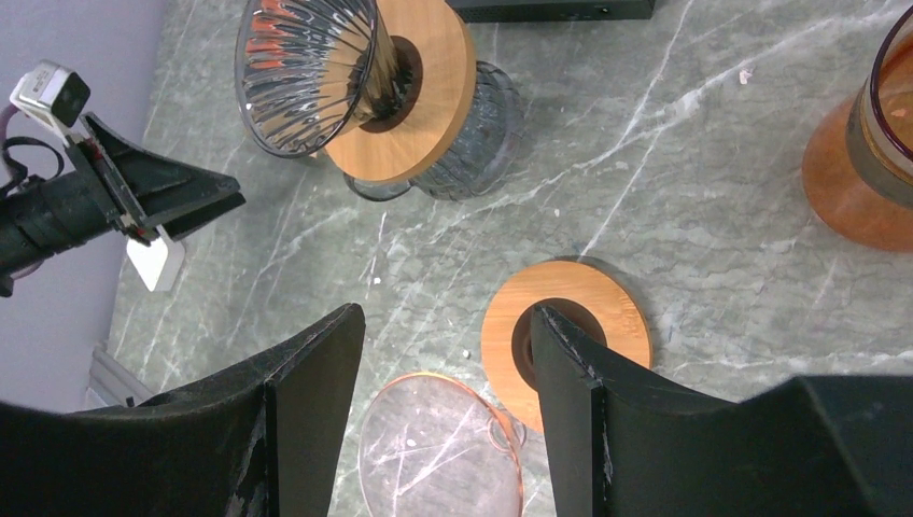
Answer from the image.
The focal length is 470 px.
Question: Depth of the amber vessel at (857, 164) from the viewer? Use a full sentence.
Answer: Along the camera's viewing axis, the amber vessel at (857, 164) is 18.6 cm out.

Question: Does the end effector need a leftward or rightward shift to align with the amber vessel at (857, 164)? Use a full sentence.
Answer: Aligning the TCP with the amber vessel at (857, 164) requires a shift to the right.

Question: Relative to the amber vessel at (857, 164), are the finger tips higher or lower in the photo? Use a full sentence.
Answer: The finger tips are lower in the photo.

